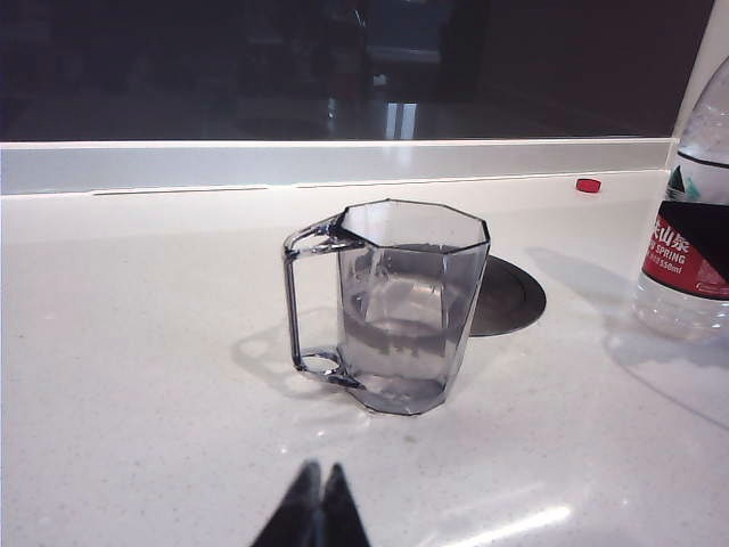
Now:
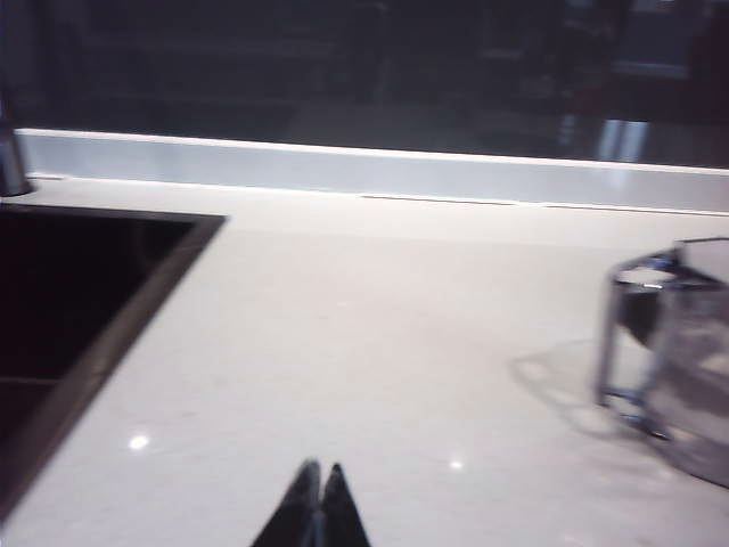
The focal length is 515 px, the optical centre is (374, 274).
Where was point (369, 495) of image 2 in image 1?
[49, 515]
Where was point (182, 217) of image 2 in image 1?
out of view
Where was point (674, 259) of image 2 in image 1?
[338, 223]
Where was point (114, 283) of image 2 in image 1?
out of view
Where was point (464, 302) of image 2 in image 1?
[195, 292]
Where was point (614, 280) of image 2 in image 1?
[286, 250]
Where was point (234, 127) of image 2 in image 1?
out of view
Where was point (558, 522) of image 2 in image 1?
[254, 486]
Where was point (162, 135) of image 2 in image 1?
out of view
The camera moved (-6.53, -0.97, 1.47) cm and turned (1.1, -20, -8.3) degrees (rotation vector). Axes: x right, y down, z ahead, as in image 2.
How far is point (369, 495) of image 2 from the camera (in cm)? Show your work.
Same point in image 1: (49, 515)
Lens distortion: small
Corrected for the turn = (49, 515) rotated by (-1.1, 20, 8.3) degrees = (234, 461)
Parallax in x = 234 − 369 = -135 px
Pixels from centre = 234 − 374 = -140 px
Depth = (focal length × move right − pixels from centre × move ahead) / parallax = (515 × (-6.53) − (-140) × 1.47) / (-135) = (-3362.95 − (-205.8)) / (-135) = -3157.15 / (-135) = 23.4 cm
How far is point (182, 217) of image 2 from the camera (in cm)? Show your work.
Same point in image 1: out of view, so can't triangulate
Depth ≈ 54.1 cm
